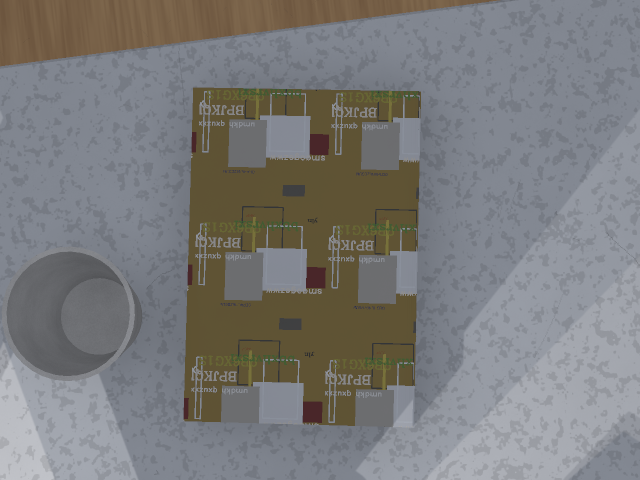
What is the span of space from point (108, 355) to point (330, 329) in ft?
0.47

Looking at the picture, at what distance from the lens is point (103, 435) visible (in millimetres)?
1114

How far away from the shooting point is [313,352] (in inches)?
42.67

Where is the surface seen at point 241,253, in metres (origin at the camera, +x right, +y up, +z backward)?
(-0.051, -0.009, -1.090)

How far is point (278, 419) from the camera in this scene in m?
1.08

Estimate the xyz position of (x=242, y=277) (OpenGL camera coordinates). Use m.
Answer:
(-0.050, -0.024, -1.089)

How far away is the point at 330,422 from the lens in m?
1.08

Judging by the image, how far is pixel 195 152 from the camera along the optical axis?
1096mm

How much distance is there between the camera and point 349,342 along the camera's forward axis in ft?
3.55

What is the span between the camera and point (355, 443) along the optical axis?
3.625 feet

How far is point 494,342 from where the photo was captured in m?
1.10

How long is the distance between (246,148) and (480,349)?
20.1 cm

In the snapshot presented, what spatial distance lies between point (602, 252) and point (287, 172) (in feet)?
0.70

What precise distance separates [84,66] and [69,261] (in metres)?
0.15
